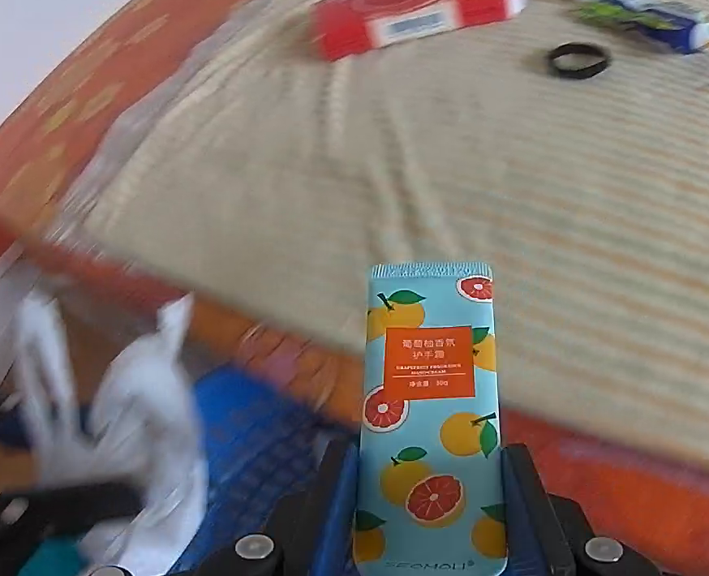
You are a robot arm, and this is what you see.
Prompt: The bed at pixel (702, 263) and the hand cream tube at pixel (431, 407): distance?
[A] 7.6cm [B] 15.1cm
Response: [B] 15.1cm

Prompt: When you look at this picture and think about how far things are from the camera, which would you say is nearer, the spot at pixel (665, 397) or the hand cream tube at pixel (431, 407)?
[A] the hand cream tube at pixel (431, 407) [B] the spot at pixel (665, 397)
Response: [A] the hand cream tube at pixel (431, 407)

Prompt: Check if the bed at pixel (702, 263) is closer to camera than the spot at pixel (539, 199).
[A] No [B] Yes
Response: [B] Yes

Prompt: Identify whichever of the spot at pixel (178, 202) and the spot at pixel (81, 505) lies farther from the camera.
[A] the spot at pixel (81, 505) [B] the spot at pixel (178, 202)
Response: [B] the spot at pixel (178, 202)

Prompt: For this image, is the camera closer to the spot at pixel (269, 262) or not, when compared with the spot at pixel (440, 345)?
[A] No [B] Yes
Response: [A] No

Prompt: The spot at pixel (36, 405) is how far from the camera?
[A] 7.9cm [B] 3.7cm [C] 16.8cm [D] 1.8cm
Response: [C] 16.8cm

